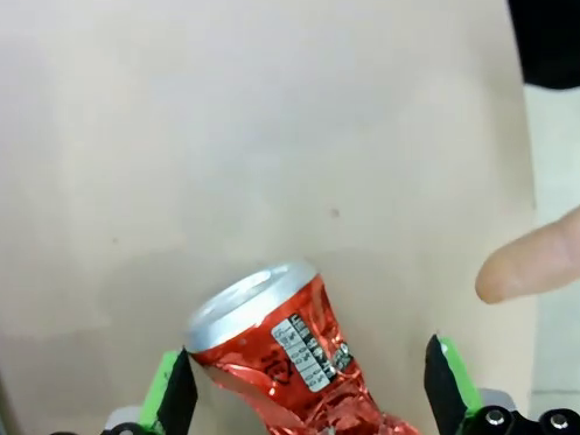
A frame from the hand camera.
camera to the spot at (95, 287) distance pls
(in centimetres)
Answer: The z-distance from the camera to the spot at (95, 287) is 15.6 centimetres.
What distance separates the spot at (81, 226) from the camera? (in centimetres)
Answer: The estimated depth of the spot at (81, 226) from the camera is 15.5 centimetres.
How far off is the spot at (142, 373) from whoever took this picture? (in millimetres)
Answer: The range from the camera to the spot at (142, 373) is 158 millimetres.
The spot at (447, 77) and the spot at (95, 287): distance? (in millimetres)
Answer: Taking depth into account, the spot at (447, 77) and the spot at (95, 287) are 169 millimetres apart.
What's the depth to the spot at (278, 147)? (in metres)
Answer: The spot at (278, 147) has a depth from the camera of 0.161 metres.
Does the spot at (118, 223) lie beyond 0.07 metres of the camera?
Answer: yes
